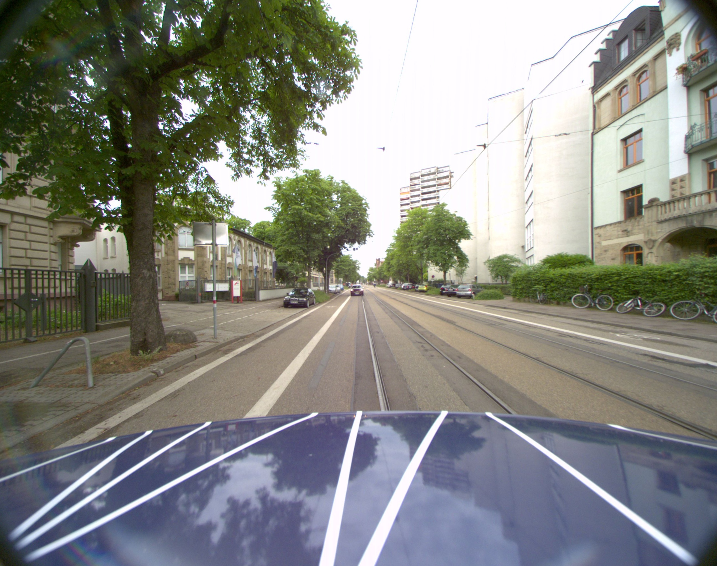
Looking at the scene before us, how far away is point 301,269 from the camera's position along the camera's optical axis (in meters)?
58.7

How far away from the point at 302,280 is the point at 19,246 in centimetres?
3124

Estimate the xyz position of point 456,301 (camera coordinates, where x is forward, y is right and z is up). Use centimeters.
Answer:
(2307, 889, -145)

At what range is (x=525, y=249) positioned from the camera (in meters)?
31.6

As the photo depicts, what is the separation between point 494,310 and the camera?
51.2 feet

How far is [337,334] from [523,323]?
781cm

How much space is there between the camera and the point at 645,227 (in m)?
13.5

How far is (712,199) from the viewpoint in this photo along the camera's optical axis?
40.8 ft

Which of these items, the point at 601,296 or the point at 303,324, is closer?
the point at 303,324

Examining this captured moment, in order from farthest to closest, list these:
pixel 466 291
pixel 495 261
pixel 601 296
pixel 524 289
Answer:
pixel 495 261 → pixel 466 291 → pixel 524 289 → pixel 601 296

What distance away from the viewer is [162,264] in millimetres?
22699

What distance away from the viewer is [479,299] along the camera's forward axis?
21922 mm

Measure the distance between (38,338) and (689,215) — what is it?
2584 cm

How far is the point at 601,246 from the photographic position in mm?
18090

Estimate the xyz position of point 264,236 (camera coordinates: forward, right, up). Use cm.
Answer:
(5021, -1904, 980)

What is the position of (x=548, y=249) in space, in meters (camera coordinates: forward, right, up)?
(24.72, 18.48, 3.57)

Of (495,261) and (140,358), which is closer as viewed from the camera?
(140,358)

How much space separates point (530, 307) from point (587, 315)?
4.21 metres

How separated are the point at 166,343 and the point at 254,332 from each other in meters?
3.23

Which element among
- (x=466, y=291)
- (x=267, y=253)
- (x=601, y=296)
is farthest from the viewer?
(x=267, y=253)

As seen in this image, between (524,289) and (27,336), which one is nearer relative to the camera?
(27,336)

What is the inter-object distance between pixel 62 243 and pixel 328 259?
2370 centimetres

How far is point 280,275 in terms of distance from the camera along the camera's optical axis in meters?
48.8
